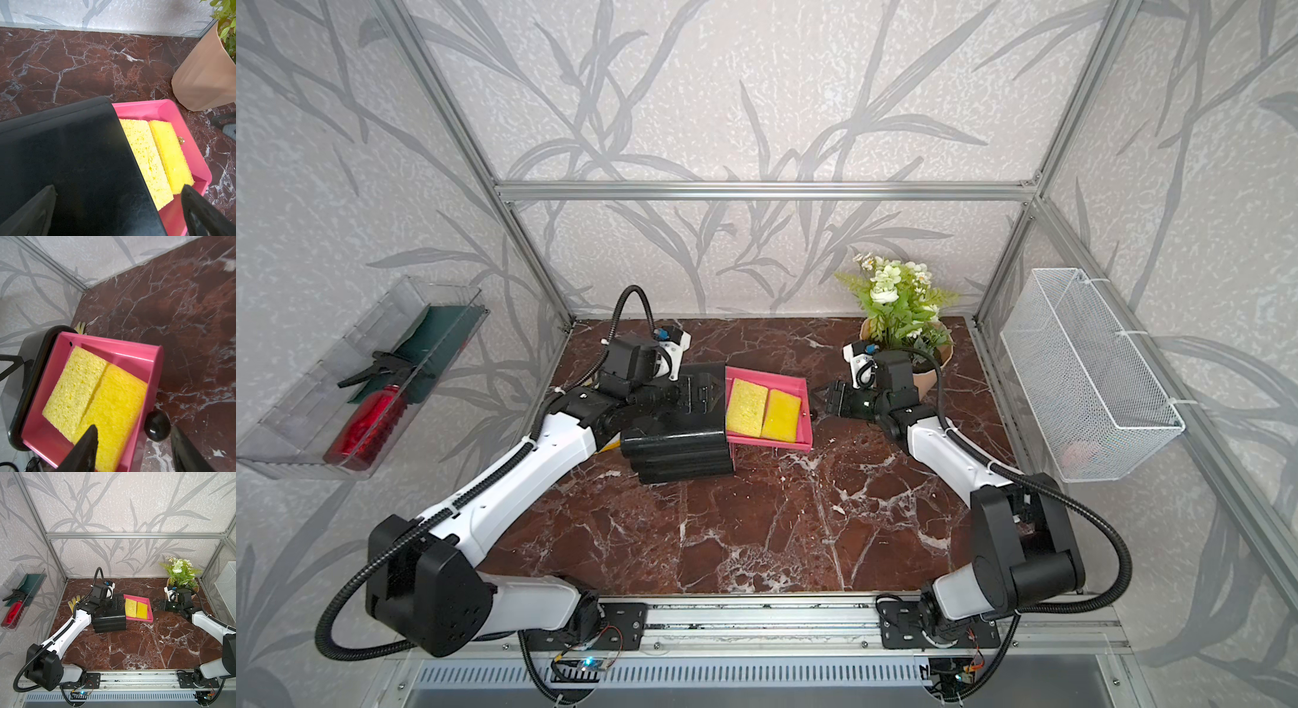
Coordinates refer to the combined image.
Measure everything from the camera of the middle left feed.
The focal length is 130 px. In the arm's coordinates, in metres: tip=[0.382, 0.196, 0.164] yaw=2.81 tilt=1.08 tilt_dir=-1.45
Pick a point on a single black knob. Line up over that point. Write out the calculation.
Single black knob: pixel (156, 425)
Where the gripper would land: (198, 427)
Gap right in the picture ≈ -0.013 m
Gap up in the picture ≈ 0.003 m
Picture right, in the arm's axes = (cos(yaw), sin(yaw)) = (cos(2.81), sin(2.81)) = (-0.946, 0.326)
Picture up, in the arm's axes = (-sin(yaw), cos(yaw)) = (-0.326, -0.946)
Move = gap right × picture right + gap up × picture up = -0.013 × (-0.946, 0.326) + 0.003 × (-0.326, -0.946) = (0.011, -0.007) m
Target = tip + move = (0.382, 0.196) + (0.011, -0.007) = (0.393, 0.189) m
Length of the move = √(0.011² + (-0.007)²) = 0.013 m
Lined up already (within 0.02 m)? 0.013 < 0.02, so yes
